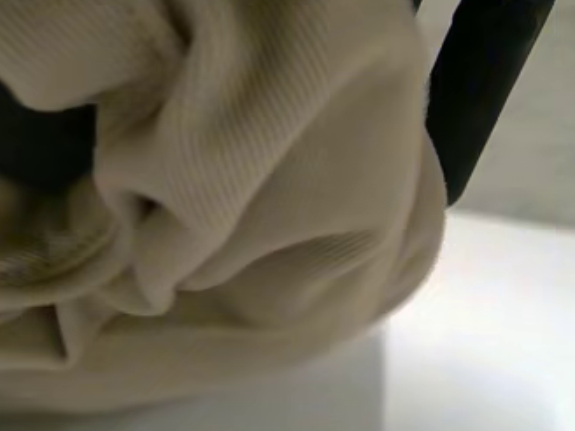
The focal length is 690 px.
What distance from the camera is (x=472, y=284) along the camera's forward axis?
36.9 centimetres

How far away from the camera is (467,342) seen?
0.301 m

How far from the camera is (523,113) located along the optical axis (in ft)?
1.769

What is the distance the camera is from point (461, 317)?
12.71 inches

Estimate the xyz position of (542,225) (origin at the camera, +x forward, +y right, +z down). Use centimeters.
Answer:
(55.3, 19.4, 0.7)

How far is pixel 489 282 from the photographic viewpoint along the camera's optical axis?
377 millimetres

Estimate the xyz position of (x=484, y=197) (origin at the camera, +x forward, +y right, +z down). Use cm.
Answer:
(56.1, 15.3, -1.5)

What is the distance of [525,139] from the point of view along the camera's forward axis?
21.39 inches

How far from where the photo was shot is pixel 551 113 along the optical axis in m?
0.534

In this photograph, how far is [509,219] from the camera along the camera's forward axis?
0.560 metres

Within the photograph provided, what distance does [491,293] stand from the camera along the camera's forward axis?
1.181 feet
